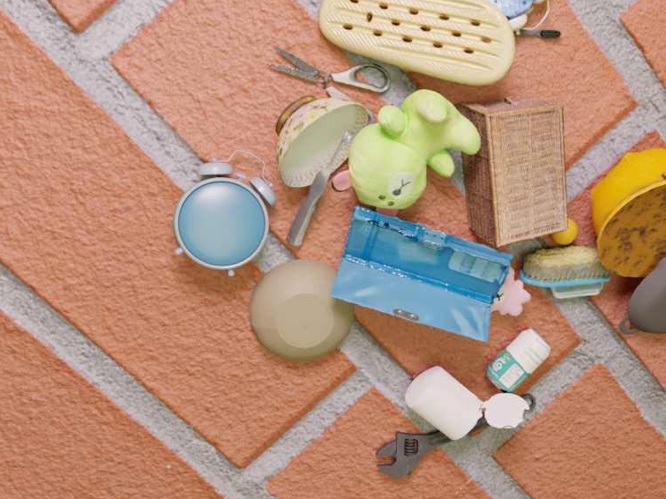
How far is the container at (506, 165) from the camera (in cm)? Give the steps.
Opposite edges: (503, 100), (503, 246)
Physical size parallel to the image plane ≈ 20.4 cm
Size in pixels = 246 − 100 = 146 px
Focal length ≈ 810 px
Depth = focal length × physical size / size in pixels = 810 × 20.4 / 146 = 113.2 cm
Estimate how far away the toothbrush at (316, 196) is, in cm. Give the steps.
Opposite edges: (348, 131), (290, 245)
Physical size parallel to the image plane ≈ 17.3 cm
Size in pixels = √((348 − 290)² + (245 − 131)²) = 128 px
Depth = focal length × physical size / size in pixels = 810 × 17.3 / 128 = 109.5 cm
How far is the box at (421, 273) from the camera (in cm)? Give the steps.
Opposite edges: (343, 249), (496, 296)
Physical size parallel to the image plane ≈ 21.9 cm
Size in pixels = √((496 − 343)² + (296 − 249)²) = 160 px
Depth = focal length × physical size / size in pixels = 810 × 21.9 / 160 = 110.9 cm
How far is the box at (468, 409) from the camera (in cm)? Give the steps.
Opposite edges: (407, 387), (520, 423)
Physical size parallel to the image plane ≈ 17.8 cm
Size in pixels = √((520 − 407)² + (423 − 387)²) = 119 px
Depth = focal length × physical size / size in pixels = 810 × 17.8 / 119 = 121.2 cm
